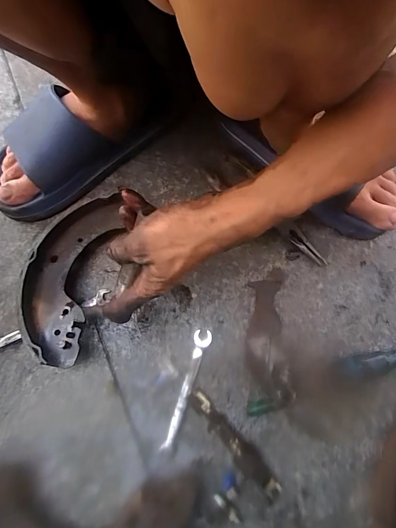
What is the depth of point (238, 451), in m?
0.335
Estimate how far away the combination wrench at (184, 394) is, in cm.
36.2
